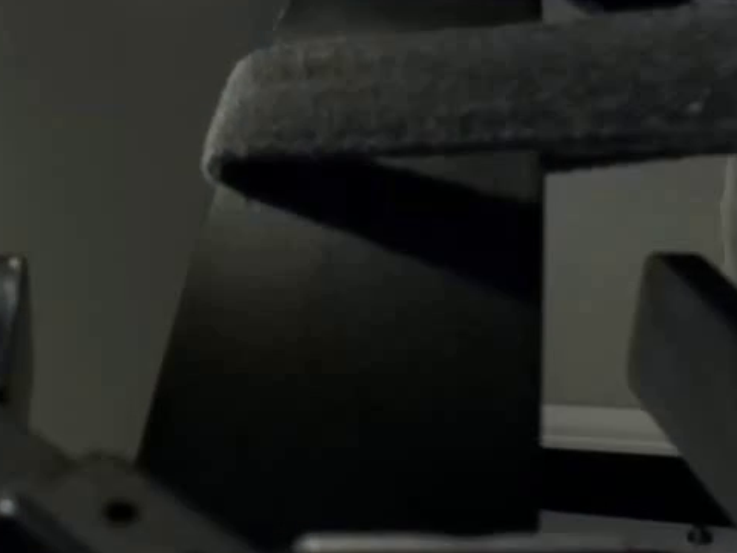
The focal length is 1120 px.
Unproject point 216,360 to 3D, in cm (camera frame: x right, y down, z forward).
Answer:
(-2.1, 1.2, 15.3)

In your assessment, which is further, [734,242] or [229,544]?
[734,242]

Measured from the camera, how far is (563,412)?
3.316m

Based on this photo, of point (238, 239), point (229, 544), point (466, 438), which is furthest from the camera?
point (238, 239)

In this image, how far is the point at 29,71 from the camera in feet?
9.656

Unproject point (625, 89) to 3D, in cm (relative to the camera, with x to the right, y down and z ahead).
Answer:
(3.4, -2.5, 16.0)

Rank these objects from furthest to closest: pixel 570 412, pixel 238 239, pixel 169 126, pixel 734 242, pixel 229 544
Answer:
pixel 169 126, pixel 570 412, pixel 734 242, pixel 238 239, pixel 229 544

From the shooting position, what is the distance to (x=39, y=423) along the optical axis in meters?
2.990

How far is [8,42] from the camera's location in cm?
285.0

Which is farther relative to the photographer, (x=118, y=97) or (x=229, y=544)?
(x=118, y=97)

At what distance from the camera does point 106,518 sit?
0.090m

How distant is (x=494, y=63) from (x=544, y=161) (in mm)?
22

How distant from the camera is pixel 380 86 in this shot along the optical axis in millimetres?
171

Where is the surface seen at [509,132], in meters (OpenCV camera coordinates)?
(0.019, -0.020, 0.162)

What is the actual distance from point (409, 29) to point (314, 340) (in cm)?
8.7

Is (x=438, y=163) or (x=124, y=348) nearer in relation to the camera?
(x=438, y=163)

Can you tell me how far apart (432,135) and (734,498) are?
0.060 meters

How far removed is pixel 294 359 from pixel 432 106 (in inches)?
1.67

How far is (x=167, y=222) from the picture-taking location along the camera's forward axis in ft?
12.118

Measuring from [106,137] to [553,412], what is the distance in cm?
150.8

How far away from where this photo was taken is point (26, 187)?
2.927 meters

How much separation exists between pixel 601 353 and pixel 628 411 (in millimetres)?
200

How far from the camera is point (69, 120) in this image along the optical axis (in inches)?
123.77
